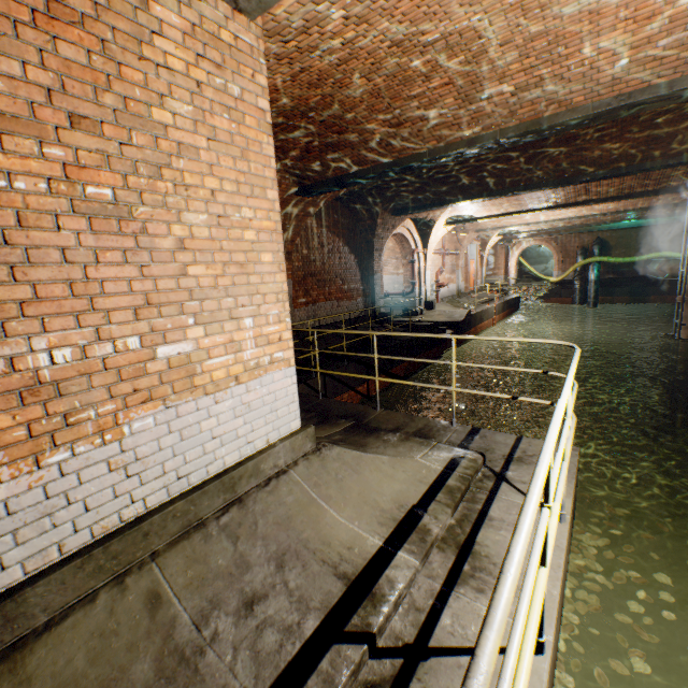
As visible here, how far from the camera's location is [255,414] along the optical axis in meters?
3.08

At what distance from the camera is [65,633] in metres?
1.83

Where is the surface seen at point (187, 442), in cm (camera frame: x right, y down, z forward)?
(-117, 74, 258)

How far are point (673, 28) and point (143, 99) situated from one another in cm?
553

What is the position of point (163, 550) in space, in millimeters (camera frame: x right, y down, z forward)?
(-1212, 1393, 2316)

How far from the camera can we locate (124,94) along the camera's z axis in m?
2.11

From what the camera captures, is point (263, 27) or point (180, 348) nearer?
point (180, 348)

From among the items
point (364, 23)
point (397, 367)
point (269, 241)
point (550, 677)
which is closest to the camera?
point (550, 677)

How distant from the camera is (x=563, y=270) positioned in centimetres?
3047

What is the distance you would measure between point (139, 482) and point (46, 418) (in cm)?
71

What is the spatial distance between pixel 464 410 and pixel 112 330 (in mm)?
16494

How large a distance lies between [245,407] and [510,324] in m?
25.2

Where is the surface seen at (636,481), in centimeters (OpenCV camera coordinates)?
(1005, 470, 1180)

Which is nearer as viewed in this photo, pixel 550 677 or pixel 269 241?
pixel 550 677

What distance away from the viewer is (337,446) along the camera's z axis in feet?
12.0

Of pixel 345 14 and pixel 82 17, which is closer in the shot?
pixel 82 17

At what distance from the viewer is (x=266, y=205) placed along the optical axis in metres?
3.04

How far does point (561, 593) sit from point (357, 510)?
5.42ft

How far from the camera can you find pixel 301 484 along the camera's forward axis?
3119mm

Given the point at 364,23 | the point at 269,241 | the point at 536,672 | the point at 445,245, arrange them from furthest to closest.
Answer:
the point at 445,245, the point at 364,23, the point at 269,241, the point at 536,672

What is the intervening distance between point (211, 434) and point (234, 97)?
2683 mm

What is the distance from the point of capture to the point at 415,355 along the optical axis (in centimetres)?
1202

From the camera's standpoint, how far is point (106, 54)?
203cm
